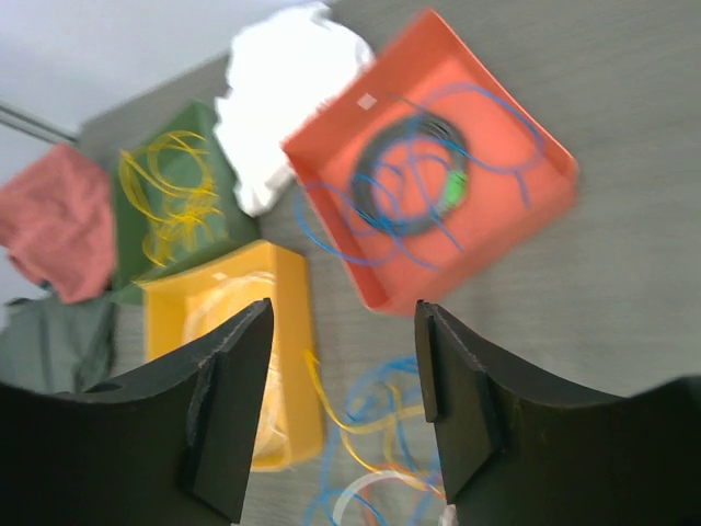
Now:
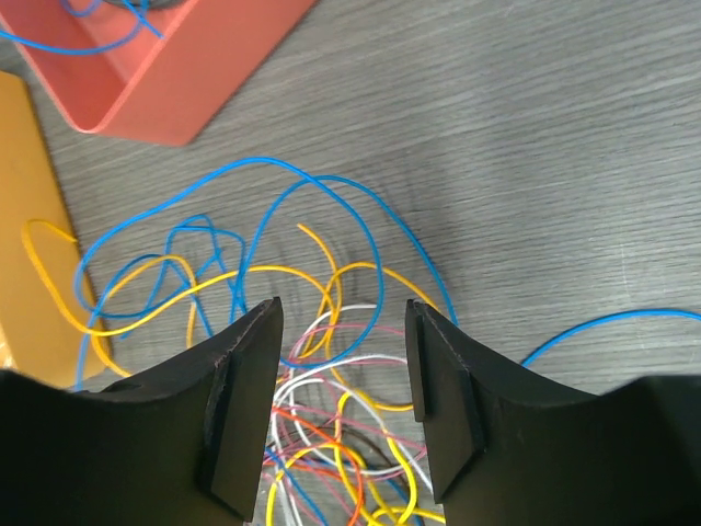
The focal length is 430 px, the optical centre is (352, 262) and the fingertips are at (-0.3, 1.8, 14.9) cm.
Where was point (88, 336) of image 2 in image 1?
[340, 428]
